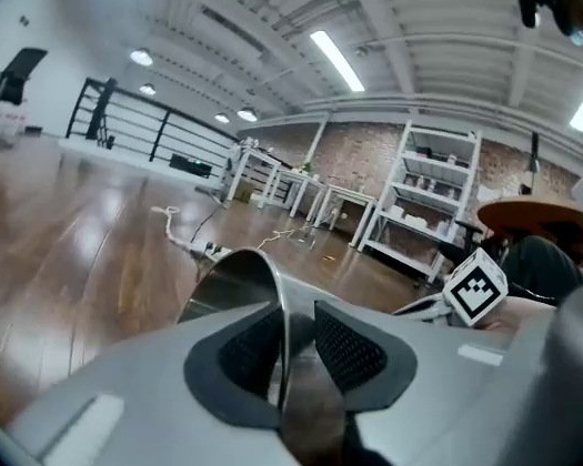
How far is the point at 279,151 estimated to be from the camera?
4.602 m

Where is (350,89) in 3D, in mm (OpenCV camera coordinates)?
(1235, -3029, 2688)

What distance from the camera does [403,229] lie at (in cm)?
225.8

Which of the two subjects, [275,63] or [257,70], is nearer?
[275,63]

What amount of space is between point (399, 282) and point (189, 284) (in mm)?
1611

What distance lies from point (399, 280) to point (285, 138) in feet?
15.285

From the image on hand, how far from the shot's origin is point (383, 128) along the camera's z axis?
8.445 feet

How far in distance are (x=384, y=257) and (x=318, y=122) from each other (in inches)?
140.73

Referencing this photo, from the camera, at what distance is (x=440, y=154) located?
185.1 centimetres

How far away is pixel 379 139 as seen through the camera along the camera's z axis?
2.626m

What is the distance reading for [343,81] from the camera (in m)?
2.530

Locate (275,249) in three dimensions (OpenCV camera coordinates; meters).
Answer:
(-0.106, 0.110, 1.131)

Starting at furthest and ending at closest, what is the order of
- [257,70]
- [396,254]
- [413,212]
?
[257,70], [413,212], [396,254]

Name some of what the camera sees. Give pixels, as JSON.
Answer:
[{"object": "wastebasket", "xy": [235, 280]}]

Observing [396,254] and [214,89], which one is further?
[214,89]

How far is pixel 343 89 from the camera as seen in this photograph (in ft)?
9.118

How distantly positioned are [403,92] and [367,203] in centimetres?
199.1

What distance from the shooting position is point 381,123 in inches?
102.58
